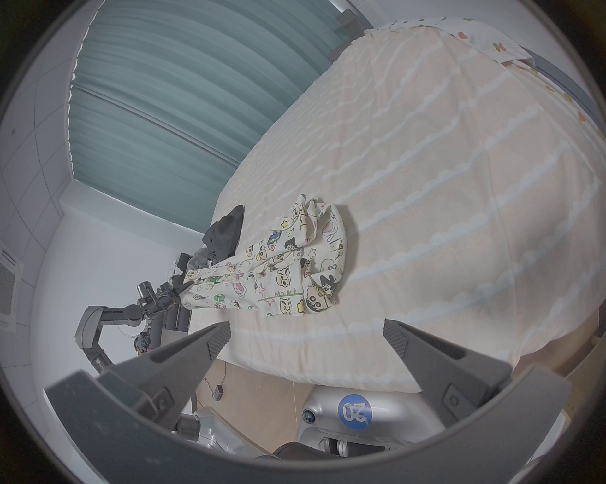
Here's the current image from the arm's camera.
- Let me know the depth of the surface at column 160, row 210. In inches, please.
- 79.8 in
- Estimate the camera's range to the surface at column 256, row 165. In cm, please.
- 92.9 cm
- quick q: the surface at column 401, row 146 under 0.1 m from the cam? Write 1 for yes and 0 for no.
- 0
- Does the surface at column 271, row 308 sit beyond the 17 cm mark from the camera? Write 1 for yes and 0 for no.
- 1
